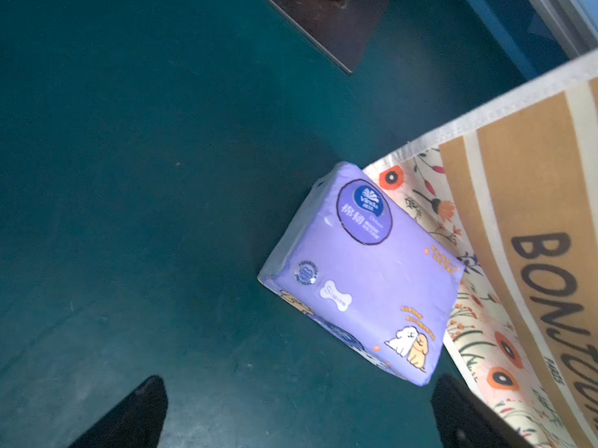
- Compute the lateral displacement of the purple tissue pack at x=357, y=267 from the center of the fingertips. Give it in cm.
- 3.6 cm to the right.
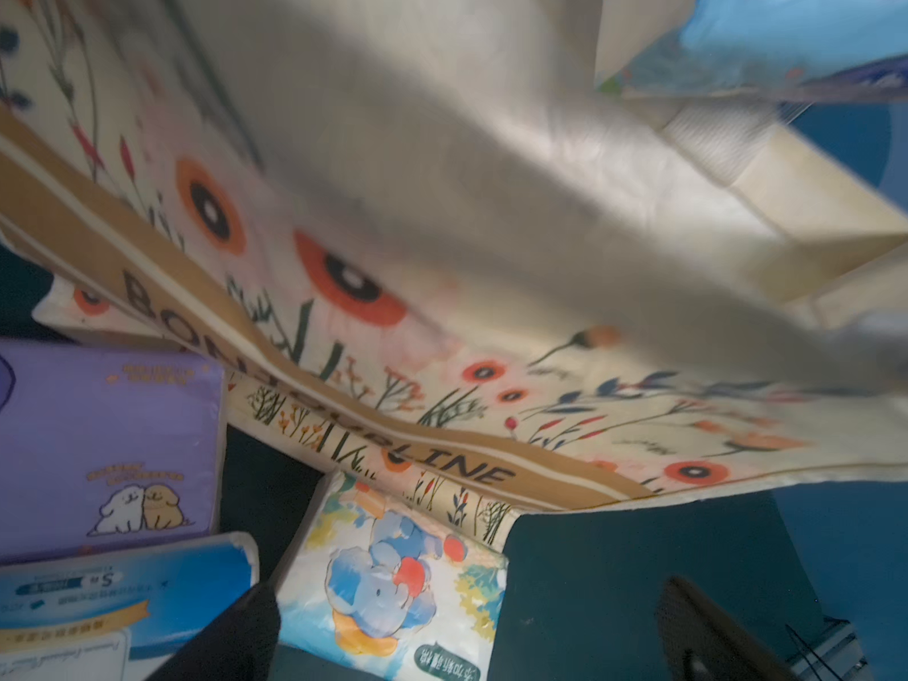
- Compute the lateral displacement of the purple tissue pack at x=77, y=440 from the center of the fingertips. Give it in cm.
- 18.2 cm to the left.
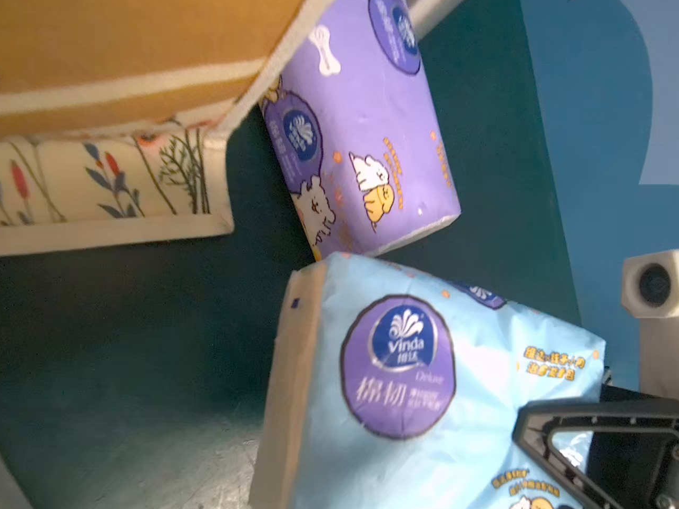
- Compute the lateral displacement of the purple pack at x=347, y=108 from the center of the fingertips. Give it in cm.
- 1.5 cm to the left.
